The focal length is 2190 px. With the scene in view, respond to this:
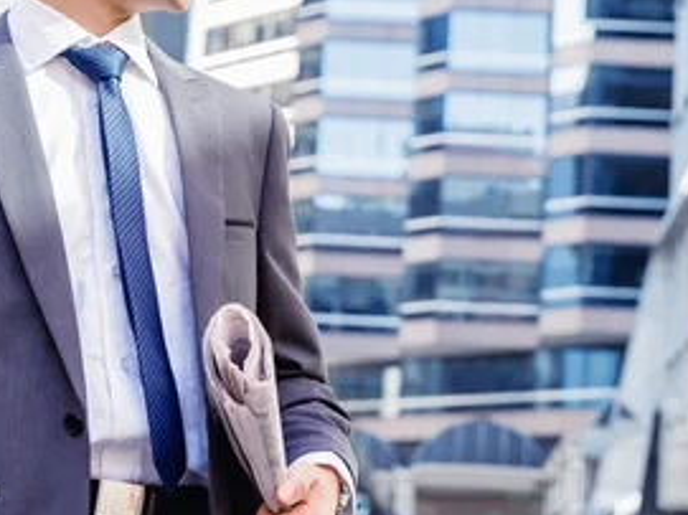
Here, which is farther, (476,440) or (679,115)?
(476,440)

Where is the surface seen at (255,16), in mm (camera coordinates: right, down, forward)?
(-2669, -7261, 66298)

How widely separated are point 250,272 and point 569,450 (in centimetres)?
7060

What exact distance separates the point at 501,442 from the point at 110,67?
71580 millimetres

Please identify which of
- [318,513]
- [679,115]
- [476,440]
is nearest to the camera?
[318,513]

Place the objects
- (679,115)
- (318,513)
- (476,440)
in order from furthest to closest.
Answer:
1. (476,440)
2. (679,115)
3. (318,513)

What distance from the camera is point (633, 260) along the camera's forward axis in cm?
7787

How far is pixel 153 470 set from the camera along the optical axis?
2.58 metres

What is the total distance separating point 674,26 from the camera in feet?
257

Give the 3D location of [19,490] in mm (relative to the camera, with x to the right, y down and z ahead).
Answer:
(-364, 262, 2486)

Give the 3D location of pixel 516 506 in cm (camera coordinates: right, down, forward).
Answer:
(611, 882, 7754)

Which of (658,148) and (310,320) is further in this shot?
(658,148)

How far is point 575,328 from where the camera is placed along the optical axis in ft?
257

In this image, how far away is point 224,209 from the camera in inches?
107

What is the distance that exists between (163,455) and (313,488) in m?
0.18

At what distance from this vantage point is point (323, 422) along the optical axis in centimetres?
271

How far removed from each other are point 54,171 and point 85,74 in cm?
16

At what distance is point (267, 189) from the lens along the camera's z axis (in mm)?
2849

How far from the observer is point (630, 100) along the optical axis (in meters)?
78.2

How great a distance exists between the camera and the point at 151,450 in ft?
8.44

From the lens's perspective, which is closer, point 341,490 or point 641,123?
point 341,490

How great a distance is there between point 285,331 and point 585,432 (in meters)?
70.1

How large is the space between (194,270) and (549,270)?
7721cm
